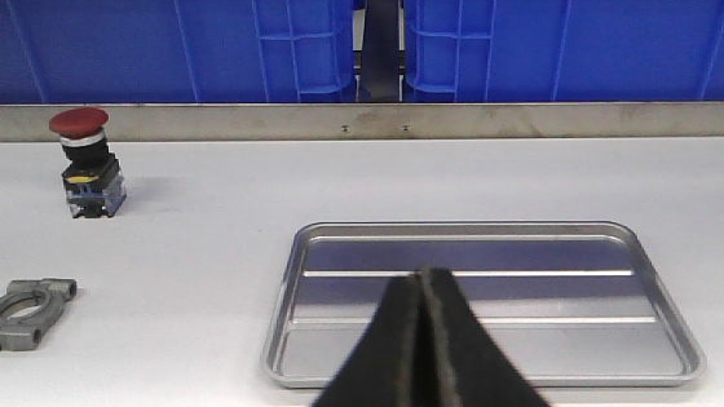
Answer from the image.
Prompt: The red-capped push button at pixel (x=75, y=123) gets reached by a sideways scan starting at the image centre if the scan goes which way, left or right?
Response: Left

Prompt: In the camera image, with column numbers increasing leftward, does the grey clamp block at pixel (x=21, y=332) have a larger or smaller column number than the gripper?
Response: Larger

Prompt: Compared with the grey clamp block at pixel (x=21, y=332), does the red-capped push button at pixel (x=75, y=123) have more room between it and the photo's top edge?
Response: No

